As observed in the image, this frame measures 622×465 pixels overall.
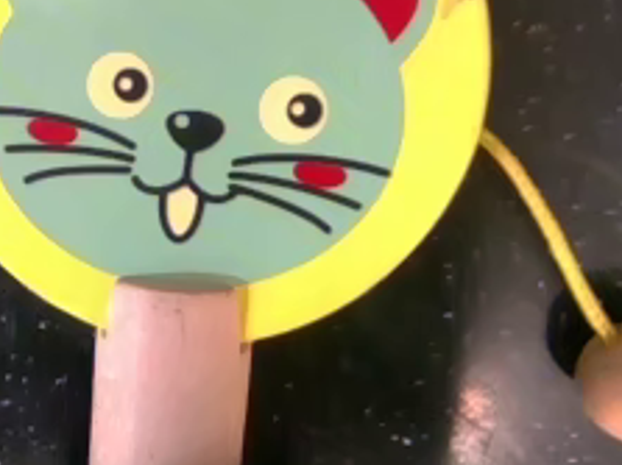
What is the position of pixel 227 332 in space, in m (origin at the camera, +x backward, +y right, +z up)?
(-0.081, -0.007, -0.009)

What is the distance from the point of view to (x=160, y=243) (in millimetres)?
79

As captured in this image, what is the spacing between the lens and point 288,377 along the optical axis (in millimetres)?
98

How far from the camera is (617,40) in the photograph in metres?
0.091

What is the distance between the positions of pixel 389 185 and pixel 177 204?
0.018 meters

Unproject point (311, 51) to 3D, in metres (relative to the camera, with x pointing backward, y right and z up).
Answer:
(-0.077, 0.000, 0.015)

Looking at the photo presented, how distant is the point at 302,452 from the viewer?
0.329 ft

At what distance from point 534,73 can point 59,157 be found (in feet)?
0.147

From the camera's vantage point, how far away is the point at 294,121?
78 millimetres

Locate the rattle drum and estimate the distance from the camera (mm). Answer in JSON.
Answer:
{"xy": [210, 87], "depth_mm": 76}

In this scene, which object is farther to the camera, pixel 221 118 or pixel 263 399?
pixel 263 399

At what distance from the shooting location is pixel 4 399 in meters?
0.097

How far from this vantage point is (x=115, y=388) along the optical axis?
0.267 ft

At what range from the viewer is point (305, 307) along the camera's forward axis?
0.083 meters

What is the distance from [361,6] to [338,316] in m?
0.033

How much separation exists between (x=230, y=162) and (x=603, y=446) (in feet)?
0.169

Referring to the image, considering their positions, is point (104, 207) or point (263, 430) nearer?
point (104, 207)
